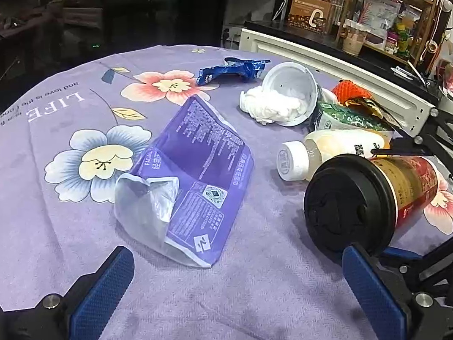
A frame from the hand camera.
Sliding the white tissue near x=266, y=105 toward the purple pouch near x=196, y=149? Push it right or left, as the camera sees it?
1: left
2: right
1
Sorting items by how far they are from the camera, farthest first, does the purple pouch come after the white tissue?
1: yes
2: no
1
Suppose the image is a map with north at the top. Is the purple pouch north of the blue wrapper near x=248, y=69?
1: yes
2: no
2
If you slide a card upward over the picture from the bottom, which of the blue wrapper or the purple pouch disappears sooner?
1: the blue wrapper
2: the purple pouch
2
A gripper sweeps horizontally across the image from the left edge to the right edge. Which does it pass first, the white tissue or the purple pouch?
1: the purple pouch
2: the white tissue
1
